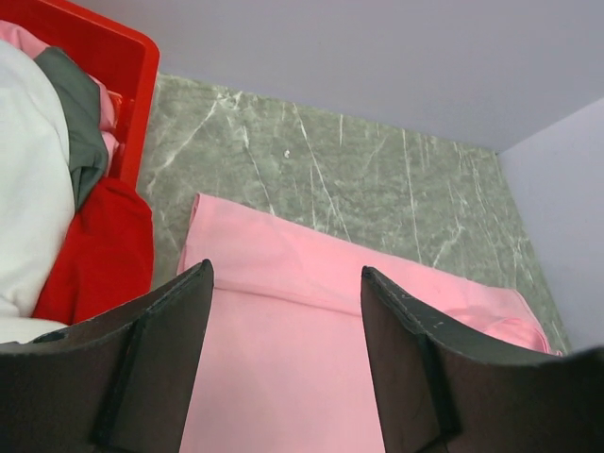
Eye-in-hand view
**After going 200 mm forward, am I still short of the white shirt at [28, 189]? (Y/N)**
N

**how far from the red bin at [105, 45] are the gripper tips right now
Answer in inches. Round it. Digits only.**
13

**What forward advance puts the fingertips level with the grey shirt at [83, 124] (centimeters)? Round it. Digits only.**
16

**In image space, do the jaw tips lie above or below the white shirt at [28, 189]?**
below

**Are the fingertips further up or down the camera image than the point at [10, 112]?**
down

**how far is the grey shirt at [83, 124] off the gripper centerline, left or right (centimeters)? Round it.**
16 to the left

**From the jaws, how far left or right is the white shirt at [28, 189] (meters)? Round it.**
0.18 to the left

